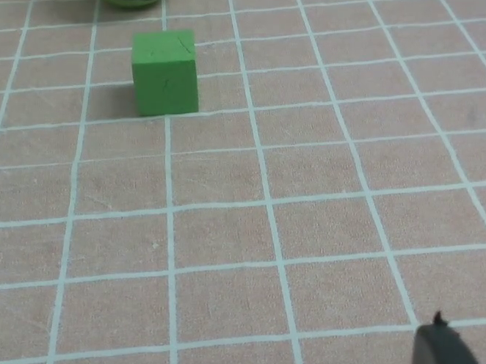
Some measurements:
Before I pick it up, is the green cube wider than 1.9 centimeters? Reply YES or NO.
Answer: YES.
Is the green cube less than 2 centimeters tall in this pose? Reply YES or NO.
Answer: NO.
